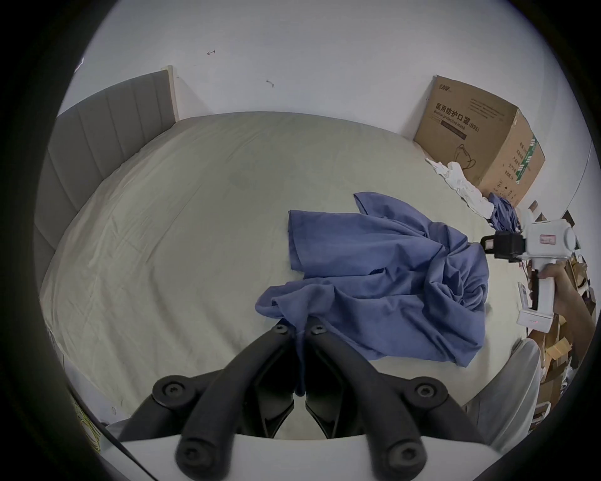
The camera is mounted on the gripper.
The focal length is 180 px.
The camera sees the surface at [238, 165] at a depth of 39.7cm.
The distance between the lens and the surface at [341, 363] is 6.1cm.
In the comparison between the surface at [223, 270] and the surface at [263, 329], the closer to the camera is the surface at [263, 329].
The surface at [416, 162] sits 58.9cm from the camera.
The surface at [416, 162] and the surface at [263, 329] are 78.4cm apart.
The z-distance from the camera to the surface at [254, 96] is 75.0cm.
The surface at [347, 275] and the surface at [223, 270] are 17.2cm apart.
